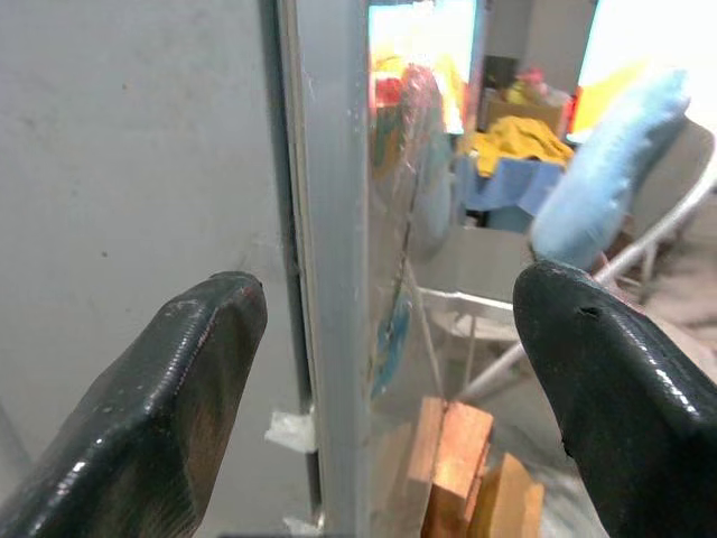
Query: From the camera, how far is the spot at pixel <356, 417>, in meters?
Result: I'd estimate 0.304 m.
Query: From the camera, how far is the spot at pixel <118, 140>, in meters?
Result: I'd estimate 0.261 m.
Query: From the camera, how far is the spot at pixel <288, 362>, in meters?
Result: I'd estimate 0.291 m.
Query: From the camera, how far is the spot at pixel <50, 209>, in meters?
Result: I'd estimate 0.314 m.
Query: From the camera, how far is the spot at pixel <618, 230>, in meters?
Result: I'd estimate 0.879 m.
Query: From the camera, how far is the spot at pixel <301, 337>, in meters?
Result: I'd estimate 0.283 m.
